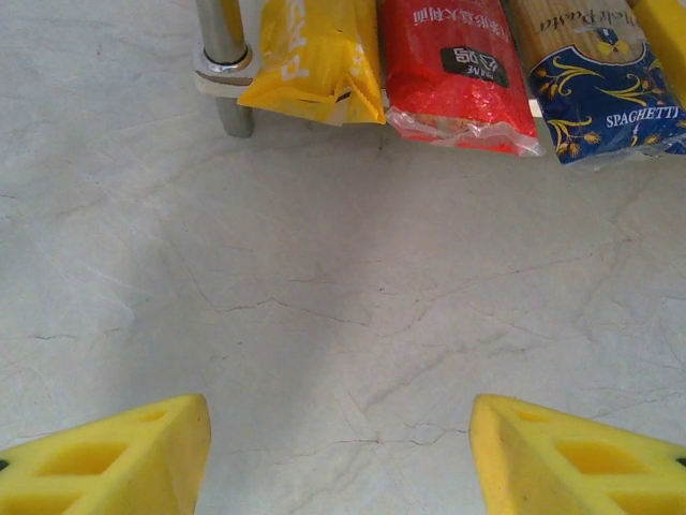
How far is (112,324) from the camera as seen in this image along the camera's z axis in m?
0.247

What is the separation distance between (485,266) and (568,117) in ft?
0.339

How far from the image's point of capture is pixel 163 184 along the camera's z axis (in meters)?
0.288

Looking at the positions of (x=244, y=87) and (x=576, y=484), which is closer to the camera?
(x=576, y=484)

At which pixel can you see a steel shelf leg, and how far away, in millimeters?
(223,54), 242 millimeters

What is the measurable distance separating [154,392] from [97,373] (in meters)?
0.035

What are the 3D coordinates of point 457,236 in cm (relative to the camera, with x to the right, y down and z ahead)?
(8.4, -1.6, 29.4)

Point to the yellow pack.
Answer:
[311,48]

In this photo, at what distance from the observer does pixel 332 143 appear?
0.316 metres

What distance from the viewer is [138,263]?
0.264 m

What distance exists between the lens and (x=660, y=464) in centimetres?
6.2

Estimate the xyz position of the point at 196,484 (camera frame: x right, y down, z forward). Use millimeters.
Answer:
(-29, 47, 87)

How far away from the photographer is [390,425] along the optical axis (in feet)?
0.784

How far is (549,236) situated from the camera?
0.989 ft

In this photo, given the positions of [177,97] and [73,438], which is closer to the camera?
[73,438]

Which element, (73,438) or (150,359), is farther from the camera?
(150,359)

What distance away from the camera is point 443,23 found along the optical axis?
0.748ft

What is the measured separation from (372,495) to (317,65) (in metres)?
0.224

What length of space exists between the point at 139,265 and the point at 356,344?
0.144 meters
